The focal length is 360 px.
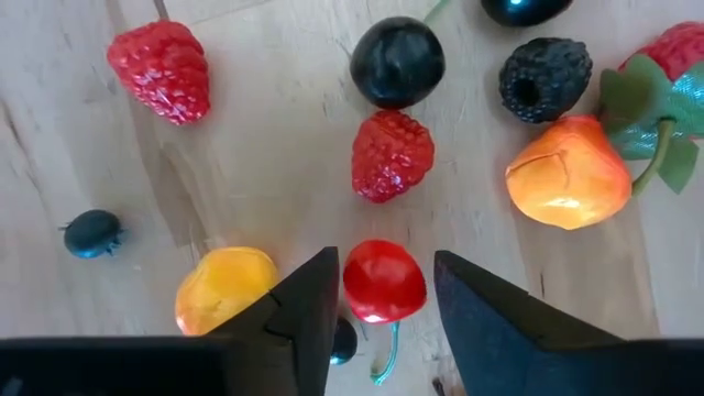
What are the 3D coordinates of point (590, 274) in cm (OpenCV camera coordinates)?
(8.2, 2.6, 12.3)

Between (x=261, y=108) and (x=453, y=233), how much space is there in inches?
2.90

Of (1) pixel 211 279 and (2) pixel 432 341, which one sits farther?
(2) pixel 432 341

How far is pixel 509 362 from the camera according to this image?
0.212 ft

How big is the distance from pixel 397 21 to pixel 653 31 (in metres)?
0.086

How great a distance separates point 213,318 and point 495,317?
0.069 m

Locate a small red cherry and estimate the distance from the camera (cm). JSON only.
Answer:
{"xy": [384, 279], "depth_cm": 9.8}

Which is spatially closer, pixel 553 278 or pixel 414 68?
pixel 414 68

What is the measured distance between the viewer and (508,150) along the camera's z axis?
0.377ft

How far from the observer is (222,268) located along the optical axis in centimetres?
9.9

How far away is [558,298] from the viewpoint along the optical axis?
0.124 metres

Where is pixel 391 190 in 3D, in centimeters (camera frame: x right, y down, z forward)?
(1.0, -0.3, 10.2)

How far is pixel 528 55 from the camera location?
9.7 cm

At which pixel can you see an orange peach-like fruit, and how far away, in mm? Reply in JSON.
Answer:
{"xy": [568, 180], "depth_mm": 94}

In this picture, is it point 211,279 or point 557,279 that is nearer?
point 211,279

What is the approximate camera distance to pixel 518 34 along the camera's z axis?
0.360 feet

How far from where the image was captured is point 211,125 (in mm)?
109

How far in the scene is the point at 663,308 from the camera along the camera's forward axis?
127 millimetres

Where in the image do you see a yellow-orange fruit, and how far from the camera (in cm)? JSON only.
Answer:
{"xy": [226, 288], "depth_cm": 9.5}

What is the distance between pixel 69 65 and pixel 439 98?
11.2 cm

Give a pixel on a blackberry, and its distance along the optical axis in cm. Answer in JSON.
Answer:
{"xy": [546, 78], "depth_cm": 9.5}

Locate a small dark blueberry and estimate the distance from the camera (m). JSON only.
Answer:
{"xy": [92, 232], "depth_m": 0.104}

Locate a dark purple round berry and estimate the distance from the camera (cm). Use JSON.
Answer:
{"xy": [397, 61], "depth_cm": 9.1}
